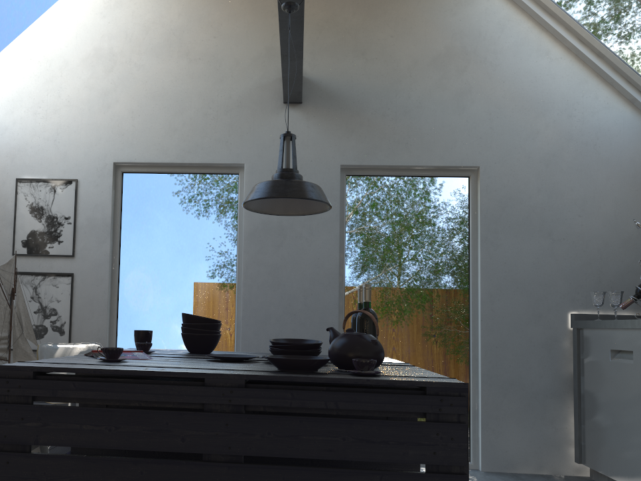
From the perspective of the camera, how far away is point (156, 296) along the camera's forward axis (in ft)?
13.7

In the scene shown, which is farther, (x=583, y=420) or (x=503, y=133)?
(x=503, y=133)

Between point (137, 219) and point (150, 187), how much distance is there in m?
0.26

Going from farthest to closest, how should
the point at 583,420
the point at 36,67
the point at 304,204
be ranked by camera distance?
the point at 36,67, the point at 583,420, the point at 304,204

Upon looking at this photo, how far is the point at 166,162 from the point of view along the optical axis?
4245mm

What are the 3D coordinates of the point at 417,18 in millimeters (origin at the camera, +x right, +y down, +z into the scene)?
(704, -1602, 4475)

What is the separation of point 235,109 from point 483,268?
2.10 metres

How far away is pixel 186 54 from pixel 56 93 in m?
1.03

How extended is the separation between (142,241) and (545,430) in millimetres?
3133

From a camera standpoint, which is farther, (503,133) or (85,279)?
(503,133)

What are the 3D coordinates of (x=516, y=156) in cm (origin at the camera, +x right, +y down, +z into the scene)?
(138, -59, 435)

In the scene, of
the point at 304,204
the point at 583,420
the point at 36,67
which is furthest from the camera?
the point at 36,67

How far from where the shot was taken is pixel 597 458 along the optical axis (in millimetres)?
3783

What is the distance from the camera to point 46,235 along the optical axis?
13.5ft

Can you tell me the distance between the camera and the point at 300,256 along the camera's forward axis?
4.18 meters

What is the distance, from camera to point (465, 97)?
4404mm

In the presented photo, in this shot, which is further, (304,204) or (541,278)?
(541,278)

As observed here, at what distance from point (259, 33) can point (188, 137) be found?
3.09 feet

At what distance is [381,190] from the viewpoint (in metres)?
4.35

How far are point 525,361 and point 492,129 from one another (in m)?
1.65

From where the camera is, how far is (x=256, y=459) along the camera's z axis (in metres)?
2.37

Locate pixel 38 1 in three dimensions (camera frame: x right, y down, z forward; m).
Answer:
(-5.52, -4.72, 11.31)

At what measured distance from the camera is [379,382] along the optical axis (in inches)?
70.9
